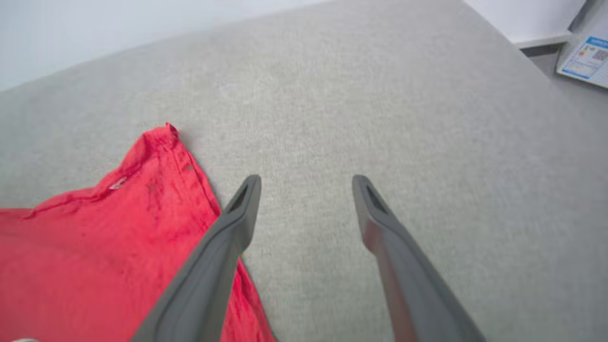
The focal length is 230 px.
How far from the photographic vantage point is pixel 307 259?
0.555ft

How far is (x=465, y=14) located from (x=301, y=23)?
200 millimetres

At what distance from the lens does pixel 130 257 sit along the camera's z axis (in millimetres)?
190

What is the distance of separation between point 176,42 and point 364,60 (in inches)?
10.88

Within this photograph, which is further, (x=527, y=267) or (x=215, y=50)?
(x=215, y=50)

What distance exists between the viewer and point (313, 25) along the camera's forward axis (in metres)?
0.29

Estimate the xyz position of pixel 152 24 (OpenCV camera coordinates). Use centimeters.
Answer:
(-37.2, -35.8, 56.0)

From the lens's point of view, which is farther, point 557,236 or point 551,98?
point 551,98

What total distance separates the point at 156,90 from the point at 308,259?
10.48 inches

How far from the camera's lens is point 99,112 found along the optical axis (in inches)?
11.00

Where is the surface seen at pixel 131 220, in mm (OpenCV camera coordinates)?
(-151, 45, 202)

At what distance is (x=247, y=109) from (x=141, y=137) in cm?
11.2

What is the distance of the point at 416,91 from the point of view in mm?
218

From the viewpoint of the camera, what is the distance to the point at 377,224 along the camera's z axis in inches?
3.09

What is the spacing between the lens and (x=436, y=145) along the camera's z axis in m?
0.19

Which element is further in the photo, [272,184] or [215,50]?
[215,50]

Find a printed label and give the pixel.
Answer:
[586,60]

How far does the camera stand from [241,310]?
0.522ft
